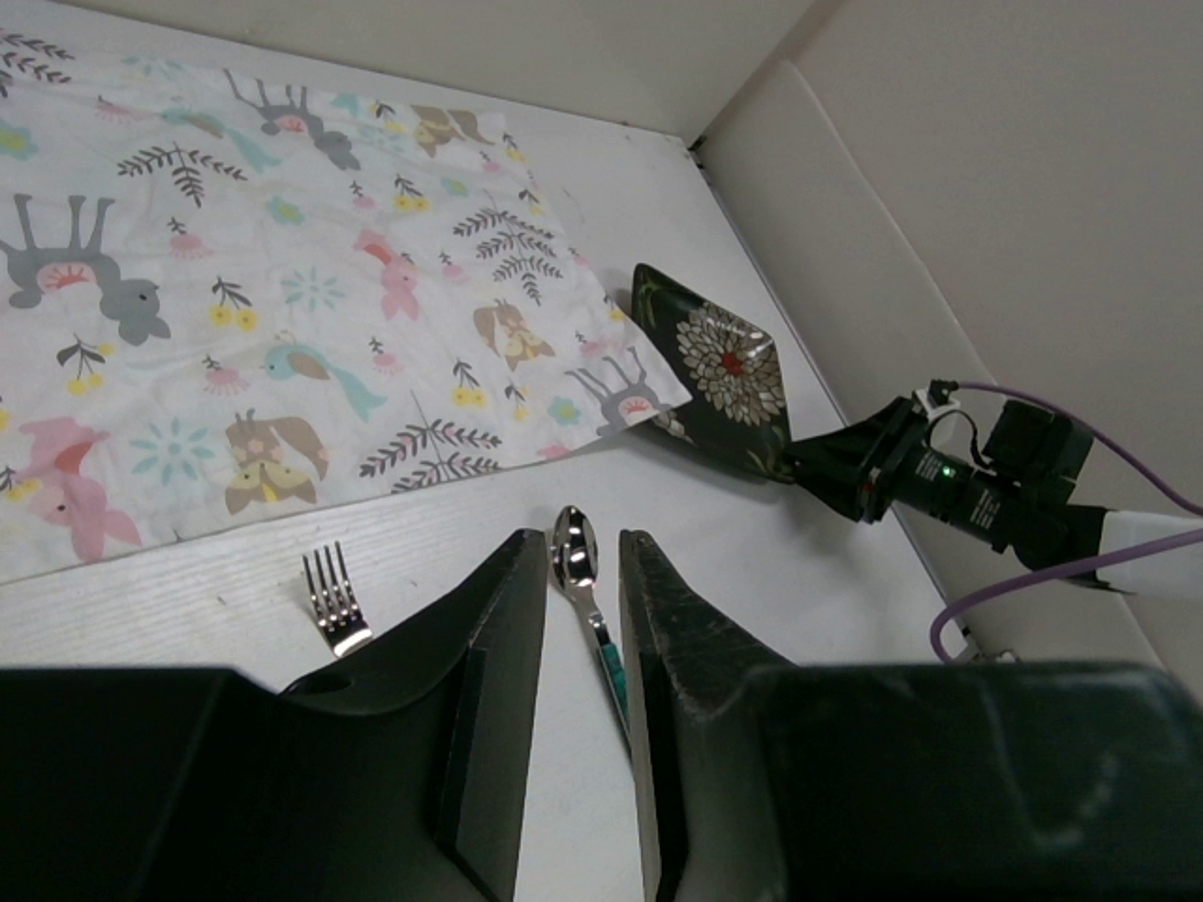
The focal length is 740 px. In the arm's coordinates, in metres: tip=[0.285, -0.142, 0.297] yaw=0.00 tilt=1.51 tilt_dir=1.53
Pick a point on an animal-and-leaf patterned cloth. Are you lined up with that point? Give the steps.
Animal-and-leaf patterned cloth: at (286, 299)
Where the gripper would land if lowered vertically: (250, 786)
Gap right in the image ≈ -0.055 m (measured parallel to the ground, though from here the point appears right of the landing spot)
Gap up in the image ≈ 0.284 m
Image right, in the arm's axes = (cos(yaw), sin(yaw)) = (cos(0.00), sin(0.00)) = (1.000, 0.000)
Image up, in the arm's axes = (-sin(yaw), cos(yaw)) = (0.000, 1.000)
Move = gap right × image right + gap up × image up = -0.055 × (1.000, 0.000) + 0.284 × (0.000, 1.000) = (-0.055, 0.284) m
Goal = tip + move = (0.285, -0.142) + (-0.055, 0.284) = (0.230, 0.142) m
Distance to move = √((-0.055)² + 0.284²) = 0.289 m
Lined up (within 0.02 m)? 0.289 ≥ 0.02, so no
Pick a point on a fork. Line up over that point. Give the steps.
Fork: at (341, 619)
Where the gripper would land if lowered vertically: (250, 786)
Gap right in the image ≈ 0.024 m
Gap up in the image ≈ 0.089 m
Image right, in the arm's axes = (cos(yaw), sin(yaw)) = (cos(0.00), sin(0.00)) = (1.000, 0.000)
Image up, in the arm's axes = (-sin(yaw), cos(yaw)) = (0.000, 1.000)
Move = gap right × image right + gap up × image up = 0.024 × (1.000, 0.000) + 0.089 × (0.000, 1.000) = (0.024, 0.089) m
Goal = tip + move = (0.285, -0.142) + (0.024, 0.089) = (0.309, -0.053) m
Distance to move = √(0.024² + 0.089²) = 0.092 m
Lined up before moving (within 0.02 m)? 0.092 ≥ 0.02, so no
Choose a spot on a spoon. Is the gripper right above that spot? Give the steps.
Spoon: at (574, 544)
Where the gripper would land if lowered vertically: (250, 786)
Gap right in the image ≈ 0.161 m
Gap up in the image ≈ 0.169 m
Image right, in the arm's axes = (cos(yaw), sin(yaw)) = (cos(0.00), sin(0.00)) = (1.000, 0.000)
Image up, in the arm's axes = (-sin(yaw), cos(yaw)) = (0.000, 1.000)
Move = gap right × image right + gap up × image up = 0.161 × (1.000, 0.000) + 0.169 × (0.000, 1.000) = (0.161, 0.169) m
Goal = tip + move = (0.285, -0.142) + (0.161, 0.169) = (0.446, 0.027) m
Distance to move = √(0.161² + 0.169²) = 0.233 m
Lined up (within 0.02 m)? 0.233 ≥ 0.02, so no
